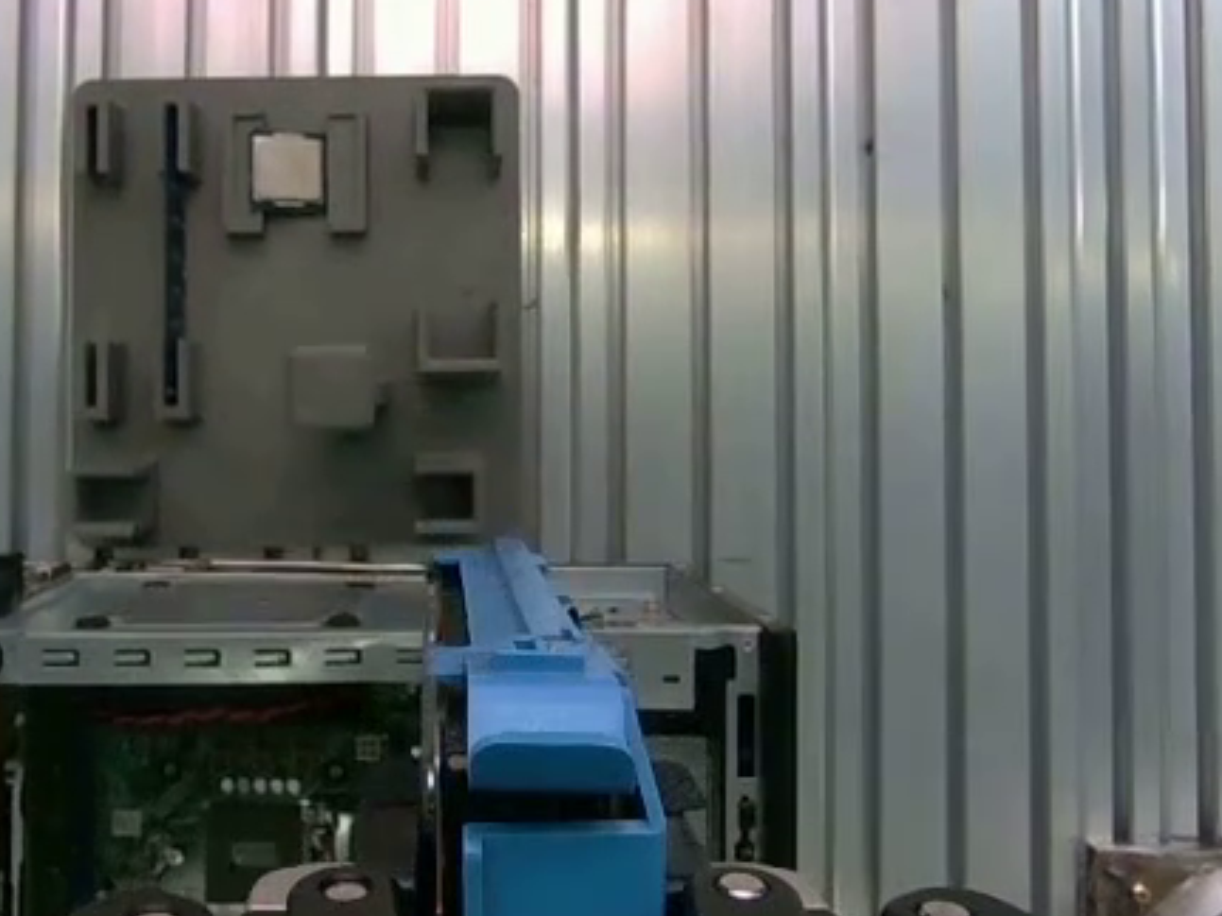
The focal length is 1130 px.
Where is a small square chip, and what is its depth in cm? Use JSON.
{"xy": [293, 171], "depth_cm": 51.4}
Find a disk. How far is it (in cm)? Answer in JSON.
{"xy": [542, 809], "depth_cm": 12.3}
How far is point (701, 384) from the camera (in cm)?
53.2
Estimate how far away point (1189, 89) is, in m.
0.54
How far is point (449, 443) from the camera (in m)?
0.52
